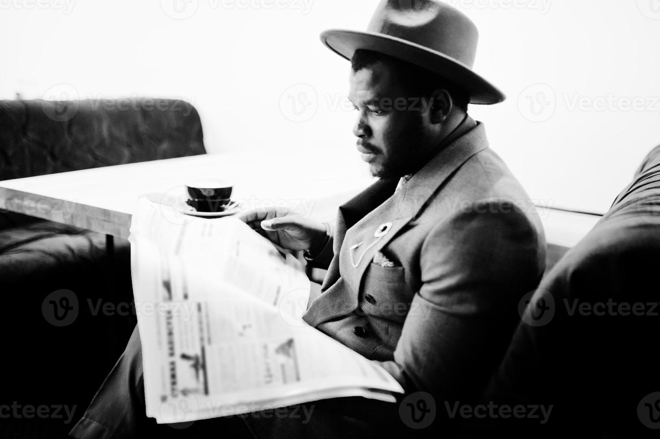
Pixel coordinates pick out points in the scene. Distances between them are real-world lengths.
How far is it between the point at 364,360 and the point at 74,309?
146cm

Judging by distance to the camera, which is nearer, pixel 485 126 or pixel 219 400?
pixel 219 400

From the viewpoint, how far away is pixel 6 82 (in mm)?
2334

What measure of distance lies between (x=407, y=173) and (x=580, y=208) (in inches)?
55.0

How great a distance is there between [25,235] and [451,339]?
1790 millimetres

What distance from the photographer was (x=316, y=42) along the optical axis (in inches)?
118

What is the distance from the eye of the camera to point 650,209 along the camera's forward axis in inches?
22.9

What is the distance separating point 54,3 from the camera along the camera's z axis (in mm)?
2400

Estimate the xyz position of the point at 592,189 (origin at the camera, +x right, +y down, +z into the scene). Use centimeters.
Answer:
(104, -12, 196)

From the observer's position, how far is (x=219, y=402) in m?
0.63

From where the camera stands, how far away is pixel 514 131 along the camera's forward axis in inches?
84.7

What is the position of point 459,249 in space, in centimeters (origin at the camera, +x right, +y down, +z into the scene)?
(18, 4, 68)

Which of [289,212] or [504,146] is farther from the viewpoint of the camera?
[504,146]

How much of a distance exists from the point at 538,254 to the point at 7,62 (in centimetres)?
254

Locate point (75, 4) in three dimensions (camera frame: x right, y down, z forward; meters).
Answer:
(-1.26, -1.07, 2.46)

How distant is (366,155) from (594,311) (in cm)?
46

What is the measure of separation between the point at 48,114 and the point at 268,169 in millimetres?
1016

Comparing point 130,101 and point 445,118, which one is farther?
point 130,101

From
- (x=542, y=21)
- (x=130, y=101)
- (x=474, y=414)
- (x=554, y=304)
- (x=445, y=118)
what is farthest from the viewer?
(x=130, y=101)

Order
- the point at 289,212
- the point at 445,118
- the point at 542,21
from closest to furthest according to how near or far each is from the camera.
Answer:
1. the point at 445,118
2. the point at 289,212
3. the point at 542,21

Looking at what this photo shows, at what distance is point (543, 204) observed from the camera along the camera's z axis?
6.78 feet

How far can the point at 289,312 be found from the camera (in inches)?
36.1

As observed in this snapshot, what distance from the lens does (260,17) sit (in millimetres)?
3045
